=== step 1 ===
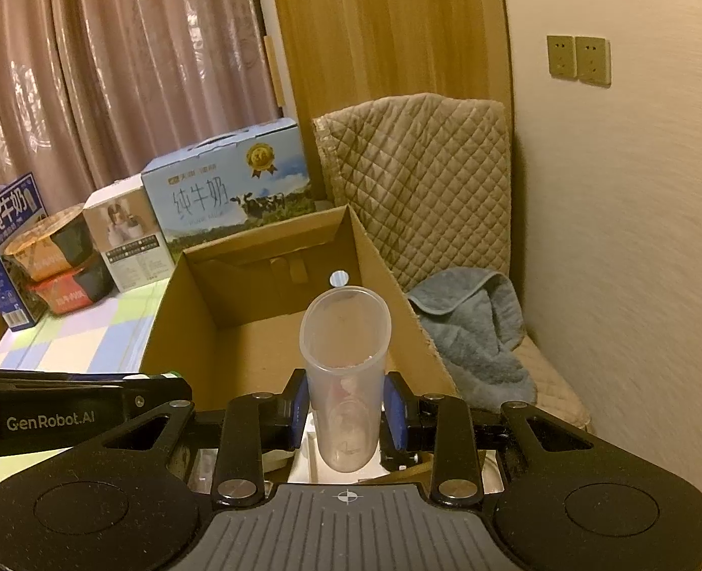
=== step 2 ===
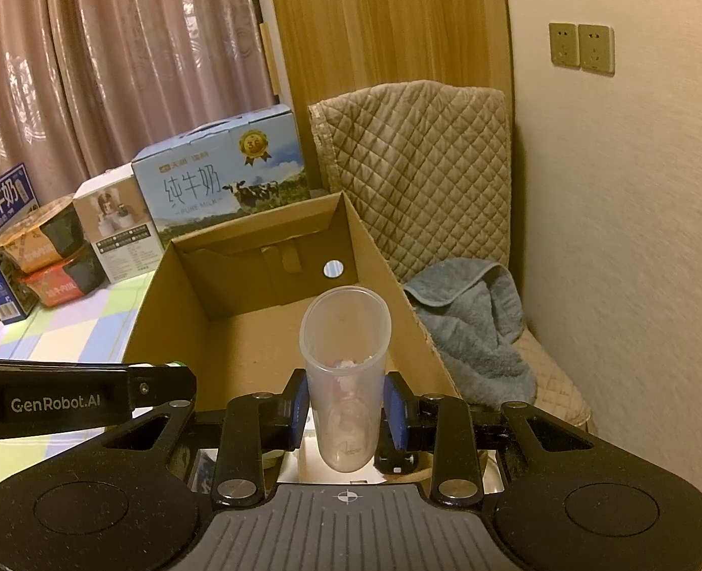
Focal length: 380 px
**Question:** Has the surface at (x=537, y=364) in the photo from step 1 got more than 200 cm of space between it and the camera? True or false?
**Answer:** false

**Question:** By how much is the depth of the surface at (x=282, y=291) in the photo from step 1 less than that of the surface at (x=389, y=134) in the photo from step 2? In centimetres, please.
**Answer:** 21.5 cm

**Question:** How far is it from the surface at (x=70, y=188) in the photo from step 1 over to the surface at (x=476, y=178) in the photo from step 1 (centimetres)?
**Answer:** 166.3 cm

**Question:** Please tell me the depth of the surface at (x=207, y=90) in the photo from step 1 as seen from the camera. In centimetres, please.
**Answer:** 127.8 cm

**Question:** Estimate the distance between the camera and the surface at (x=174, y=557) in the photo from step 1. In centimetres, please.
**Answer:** 3.8 cm

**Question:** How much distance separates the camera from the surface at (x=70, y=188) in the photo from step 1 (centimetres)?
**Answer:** 132.7 cm

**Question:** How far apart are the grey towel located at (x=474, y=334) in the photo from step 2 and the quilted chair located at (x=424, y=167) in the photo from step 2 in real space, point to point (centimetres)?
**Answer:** 35.0 cm

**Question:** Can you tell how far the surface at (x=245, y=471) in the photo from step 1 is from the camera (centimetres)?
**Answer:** 6.2 cm

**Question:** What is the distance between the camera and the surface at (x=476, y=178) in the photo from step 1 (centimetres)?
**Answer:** 77.0 cm

